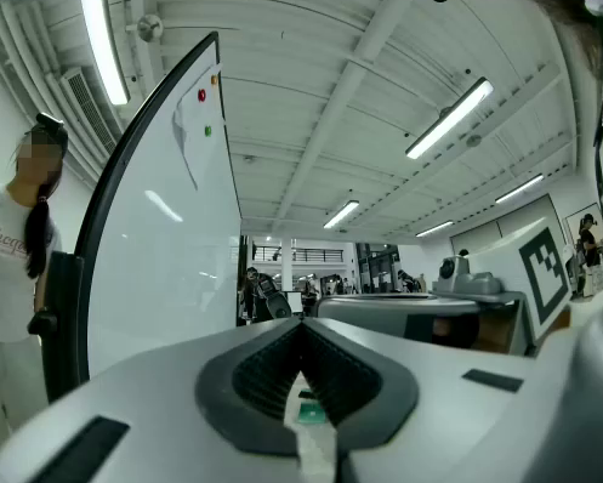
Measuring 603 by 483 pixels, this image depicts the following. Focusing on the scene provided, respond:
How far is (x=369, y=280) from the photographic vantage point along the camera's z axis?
4101mm

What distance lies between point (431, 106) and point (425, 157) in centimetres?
80.6

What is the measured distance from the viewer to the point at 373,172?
7.919 ft

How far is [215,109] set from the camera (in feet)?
1.394

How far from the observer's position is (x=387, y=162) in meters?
2.184

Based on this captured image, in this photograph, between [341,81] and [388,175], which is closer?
[341,81]

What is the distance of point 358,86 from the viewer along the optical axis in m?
1.265

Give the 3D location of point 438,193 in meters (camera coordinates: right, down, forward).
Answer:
(2.422, -0.824, 2.726)

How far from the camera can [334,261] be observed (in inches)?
148.58

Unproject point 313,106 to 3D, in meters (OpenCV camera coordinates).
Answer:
(0.116, -1.288, 1.490)

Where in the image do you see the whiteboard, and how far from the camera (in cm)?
(163, 265), 26.8 cm

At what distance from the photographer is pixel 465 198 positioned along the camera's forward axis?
108.86 inches

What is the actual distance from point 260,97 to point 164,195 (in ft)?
5.505

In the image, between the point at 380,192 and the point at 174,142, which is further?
the point at 380,192

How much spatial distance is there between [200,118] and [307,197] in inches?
106.66

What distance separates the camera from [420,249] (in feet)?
13.230

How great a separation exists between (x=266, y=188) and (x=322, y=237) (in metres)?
1.477

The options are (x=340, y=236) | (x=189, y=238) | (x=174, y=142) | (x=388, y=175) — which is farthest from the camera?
(x=340, y=236)
